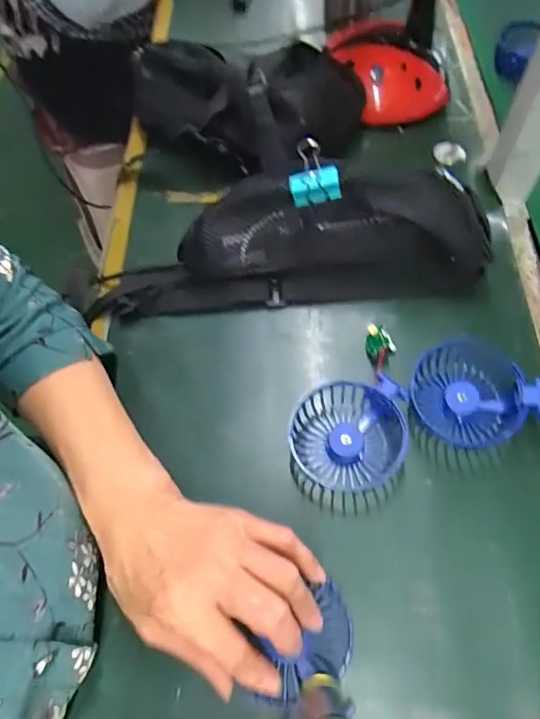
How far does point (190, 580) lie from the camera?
0.246 metres

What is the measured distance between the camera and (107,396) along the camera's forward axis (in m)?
0.345

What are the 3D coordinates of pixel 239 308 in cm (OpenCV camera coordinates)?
(-2.7, -4.7, 45.6)

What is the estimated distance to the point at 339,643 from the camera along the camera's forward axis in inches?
10.86

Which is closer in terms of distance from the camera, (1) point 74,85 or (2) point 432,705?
(2) point 432,705

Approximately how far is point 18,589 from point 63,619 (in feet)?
0.142

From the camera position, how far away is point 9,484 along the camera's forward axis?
0.266 m

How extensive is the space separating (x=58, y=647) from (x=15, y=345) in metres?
0.196

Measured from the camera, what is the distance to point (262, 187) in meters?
0.448

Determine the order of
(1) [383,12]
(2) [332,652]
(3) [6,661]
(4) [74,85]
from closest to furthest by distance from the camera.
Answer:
(3) [6,661] < (2) [332,652] < (1) [383,12] < (4) [74,85]

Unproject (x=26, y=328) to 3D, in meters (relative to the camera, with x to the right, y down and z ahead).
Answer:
(-0.167, -0.019, 0.341)

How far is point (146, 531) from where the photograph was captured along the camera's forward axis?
280mm

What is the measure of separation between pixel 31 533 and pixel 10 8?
34.74 inches

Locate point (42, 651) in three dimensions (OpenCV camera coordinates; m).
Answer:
(-0.121, 0.158, 0.245)

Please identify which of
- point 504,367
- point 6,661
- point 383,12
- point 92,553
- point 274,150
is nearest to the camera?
point 6,661

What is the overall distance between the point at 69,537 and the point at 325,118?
51.9cm

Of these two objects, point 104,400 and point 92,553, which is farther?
point 104,400

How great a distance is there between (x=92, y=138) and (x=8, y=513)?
873 mm

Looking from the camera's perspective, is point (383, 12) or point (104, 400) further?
point (383, 12)

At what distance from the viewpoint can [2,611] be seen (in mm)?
234

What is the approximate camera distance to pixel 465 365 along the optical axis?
1.265 ft

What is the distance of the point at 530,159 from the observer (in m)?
0.460

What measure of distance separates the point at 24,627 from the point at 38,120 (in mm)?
996
